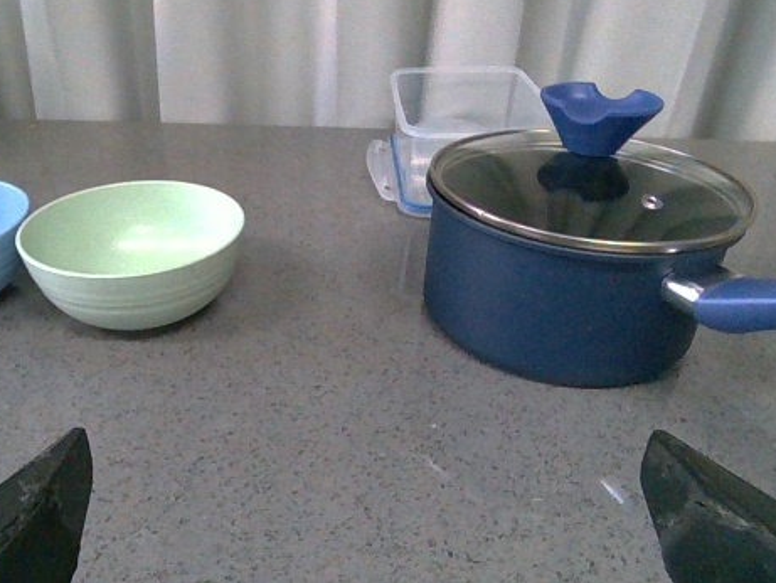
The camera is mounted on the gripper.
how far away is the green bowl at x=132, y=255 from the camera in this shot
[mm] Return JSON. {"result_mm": 460}
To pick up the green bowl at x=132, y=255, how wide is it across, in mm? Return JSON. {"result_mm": 126}
